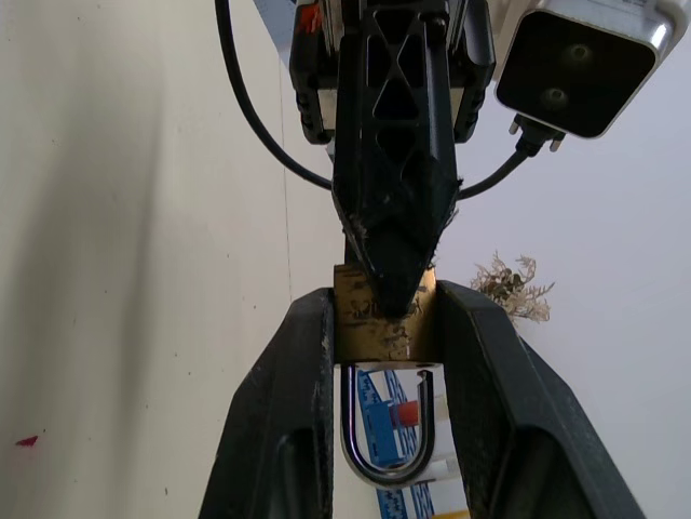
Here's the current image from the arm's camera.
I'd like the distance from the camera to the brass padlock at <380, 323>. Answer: 9.0 centimetres
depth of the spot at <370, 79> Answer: 9.5 centimetres
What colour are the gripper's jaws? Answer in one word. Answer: Black
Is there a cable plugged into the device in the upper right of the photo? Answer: Yes, a cable is plugged into it.
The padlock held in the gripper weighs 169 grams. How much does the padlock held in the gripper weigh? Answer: The padlock weighs 169 grams.
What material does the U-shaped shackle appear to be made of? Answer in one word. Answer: Metal
